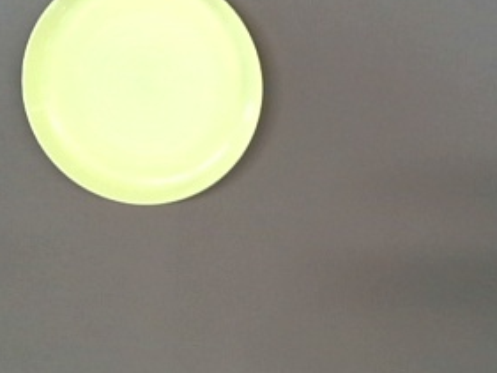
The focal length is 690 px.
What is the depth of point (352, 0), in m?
0.53
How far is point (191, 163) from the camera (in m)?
0.55
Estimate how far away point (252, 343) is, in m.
0.59
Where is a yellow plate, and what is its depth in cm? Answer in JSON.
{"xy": [140, 69], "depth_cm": 53.8}
